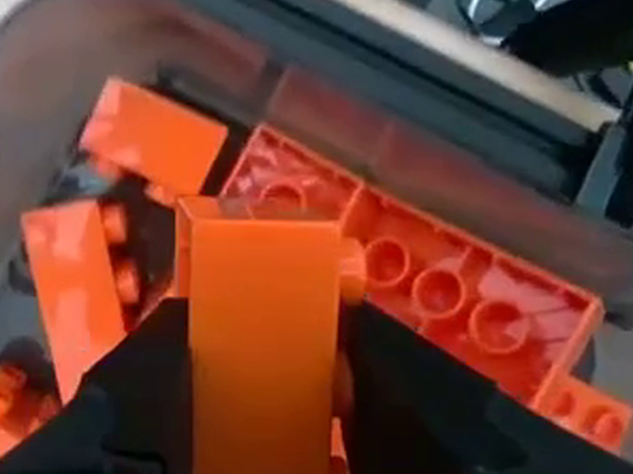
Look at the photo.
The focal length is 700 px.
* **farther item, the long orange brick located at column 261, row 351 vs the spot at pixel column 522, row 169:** the spot at pixel column 522, row 169
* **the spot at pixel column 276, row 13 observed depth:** 18.6 cm
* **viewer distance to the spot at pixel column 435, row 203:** 20.0 cm
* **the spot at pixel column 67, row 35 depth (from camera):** 18.8 cm
